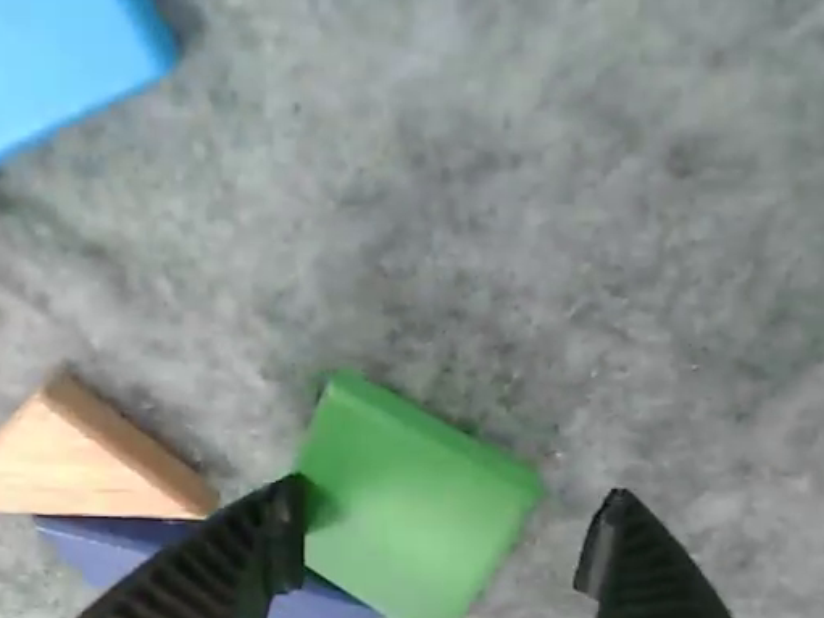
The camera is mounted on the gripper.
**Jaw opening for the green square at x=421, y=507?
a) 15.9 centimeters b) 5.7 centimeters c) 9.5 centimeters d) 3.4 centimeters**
d

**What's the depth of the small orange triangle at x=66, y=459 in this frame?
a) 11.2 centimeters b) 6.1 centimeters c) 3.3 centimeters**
a

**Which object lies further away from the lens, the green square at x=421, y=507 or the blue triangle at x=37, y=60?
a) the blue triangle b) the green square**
b

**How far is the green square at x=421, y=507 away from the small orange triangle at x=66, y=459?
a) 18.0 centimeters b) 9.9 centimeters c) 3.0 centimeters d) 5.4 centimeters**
d

